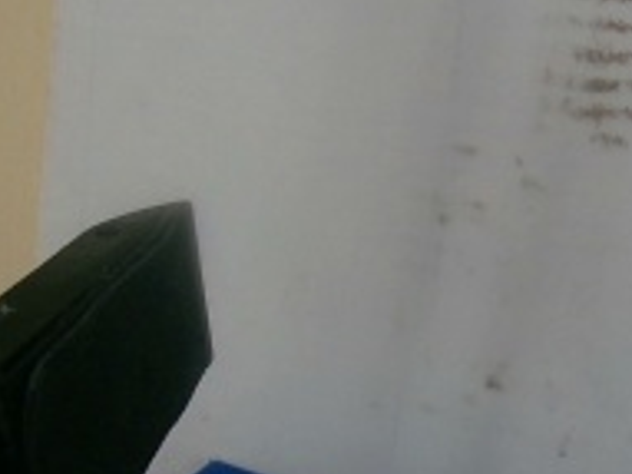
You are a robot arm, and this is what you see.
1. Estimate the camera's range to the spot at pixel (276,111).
0.333 m
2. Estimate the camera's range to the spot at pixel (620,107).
0.268 m
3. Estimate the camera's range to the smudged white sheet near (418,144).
0.306 m
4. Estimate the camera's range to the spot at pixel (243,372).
0.365 m
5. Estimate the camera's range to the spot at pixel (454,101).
0.296 m
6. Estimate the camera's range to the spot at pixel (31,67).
0.407 m
